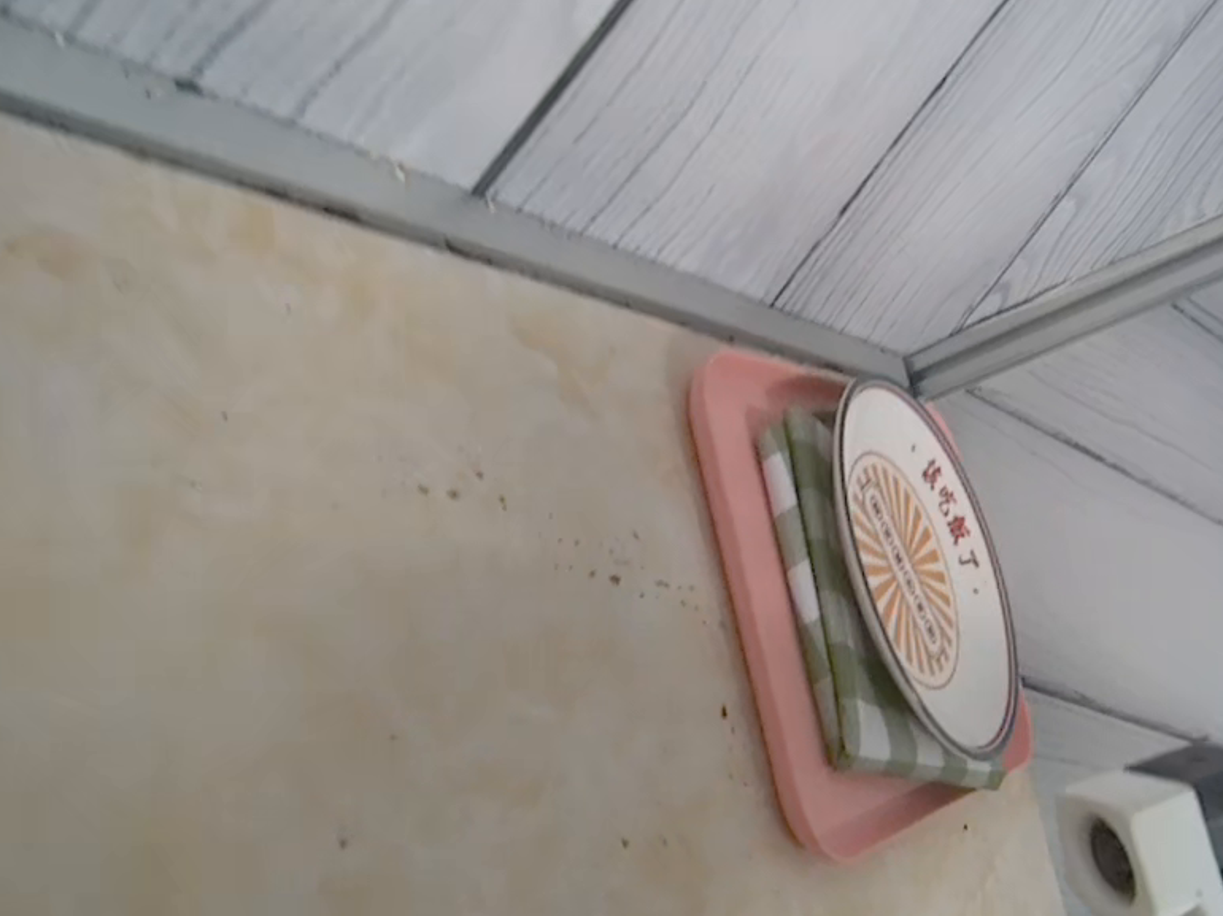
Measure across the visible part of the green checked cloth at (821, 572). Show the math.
True size ≈ 17.0 cm
Endpoints: (758, 446), (926, 781)
Size in pixels = sqrt((926 - 758)^2 + (781 - 446)^2) = 375 px
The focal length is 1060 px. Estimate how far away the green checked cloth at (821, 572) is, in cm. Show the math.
Distance from the camera = focal length * true size / size in pixels = 1060 * 17.0 / 375 = 48.1 cm
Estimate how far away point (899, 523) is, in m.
0.576
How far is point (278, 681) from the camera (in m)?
0.274
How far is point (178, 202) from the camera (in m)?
0.291
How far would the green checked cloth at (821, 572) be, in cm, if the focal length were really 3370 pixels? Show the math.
Distance from the camera = focal length * true size / size in pixels = 3370 * 17.0 / 375 = 152.8 cm
